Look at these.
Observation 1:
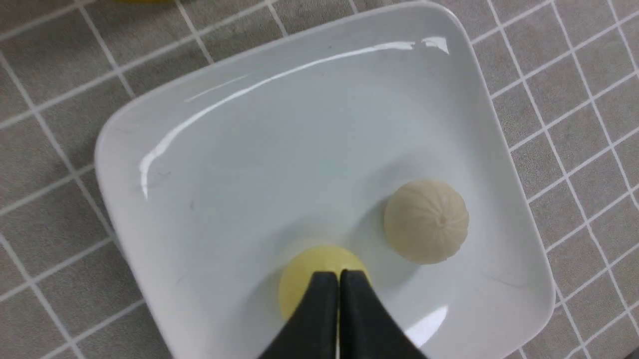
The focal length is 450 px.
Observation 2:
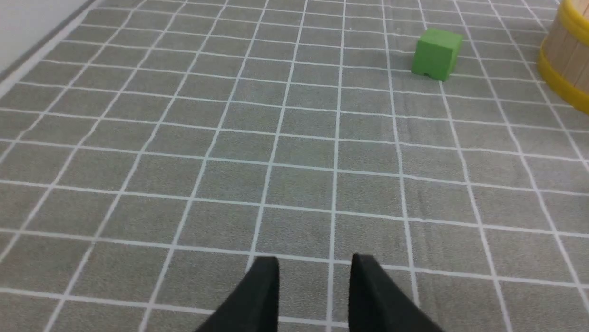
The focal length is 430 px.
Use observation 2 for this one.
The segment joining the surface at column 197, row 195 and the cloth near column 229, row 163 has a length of 39 millimetres.
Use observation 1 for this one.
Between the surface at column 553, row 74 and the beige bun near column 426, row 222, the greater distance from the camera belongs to the surface at column 553, row 74.
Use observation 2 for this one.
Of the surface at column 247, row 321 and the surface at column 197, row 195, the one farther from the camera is the surface at column 197, row 195.
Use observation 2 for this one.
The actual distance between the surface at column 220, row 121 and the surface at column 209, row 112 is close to 17 millimetres.
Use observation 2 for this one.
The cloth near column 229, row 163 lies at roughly 322 millimetres from the camera.
